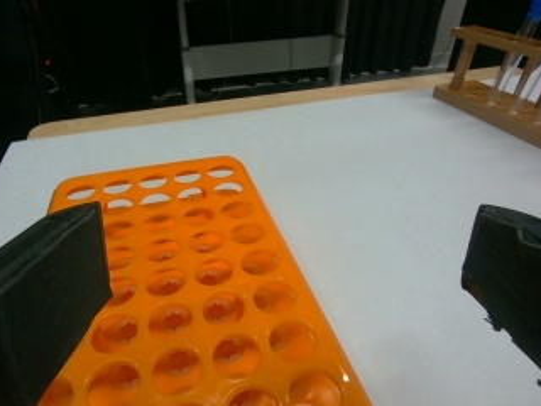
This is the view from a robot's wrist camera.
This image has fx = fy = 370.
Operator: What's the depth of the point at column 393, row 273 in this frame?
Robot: I'd estimate 24.2 cm.
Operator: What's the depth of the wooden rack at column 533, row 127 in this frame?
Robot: I'd estimate 39.2 cm.
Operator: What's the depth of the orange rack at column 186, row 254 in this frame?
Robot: I'd estimate 18.4 cm.
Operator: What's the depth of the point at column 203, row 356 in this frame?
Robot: I'd estimate 14.0 cm.
